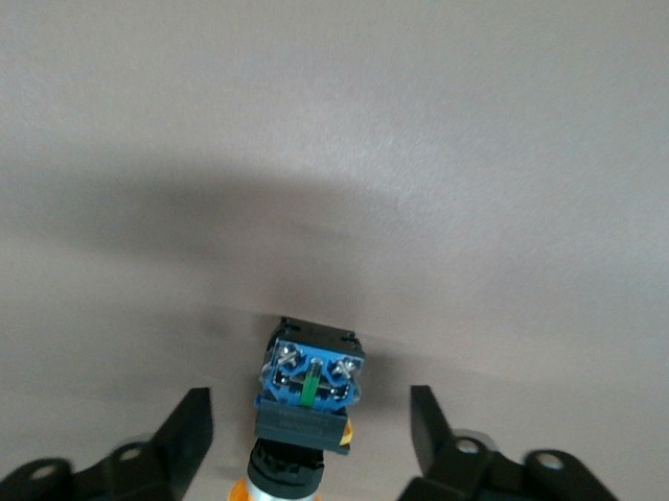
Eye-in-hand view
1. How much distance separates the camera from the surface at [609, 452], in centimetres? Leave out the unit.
18.9
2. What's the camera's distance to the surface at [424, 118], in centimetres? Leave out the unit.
15.8
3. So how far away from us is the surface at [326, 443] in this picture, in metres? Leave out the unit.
0.139
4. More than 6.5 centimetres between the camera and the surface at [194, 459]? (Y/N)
Y
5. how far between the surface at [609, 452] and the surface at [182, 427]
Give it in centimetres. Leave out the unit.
19.2
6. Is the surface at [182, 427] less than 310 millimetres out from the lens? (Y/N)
Y
